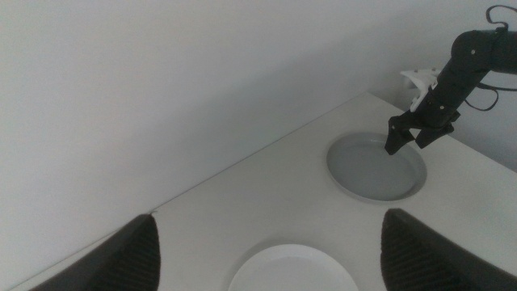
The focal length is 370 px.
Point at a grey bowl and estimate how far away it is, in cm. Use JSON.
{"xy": [376, 165], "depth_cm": 73.6}
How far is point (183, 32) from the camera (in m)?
0.517
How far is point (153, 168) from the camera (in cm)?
62.3
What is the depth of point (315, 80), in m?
0.782
